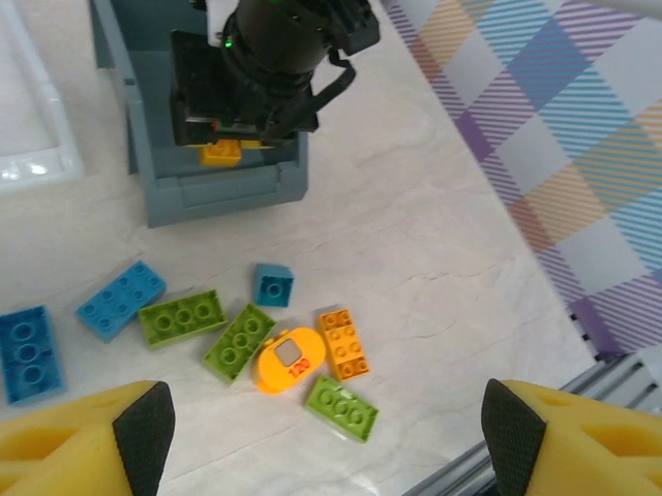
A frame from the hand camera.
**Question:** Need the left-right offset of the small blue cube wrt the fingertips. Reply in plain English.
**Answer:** Centering the tool tip on the small blue cube calls for a sideways translation of 0.047 m to the left.

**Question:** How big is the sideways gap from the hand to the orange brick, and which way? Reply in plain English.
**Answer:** The lateral move that lines the hand up with the orange brick is 0.019 m to the right.

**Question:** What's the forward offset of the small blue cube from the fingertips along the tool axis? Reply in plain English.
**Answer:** For the fingertips to be even with the small blue cube, the arm must advance 0.253 m.

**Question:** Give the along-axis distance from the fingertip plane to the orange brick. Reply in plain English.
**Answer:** The along-axis distance from the fingertips to the orange brick works out to 0.233 m.

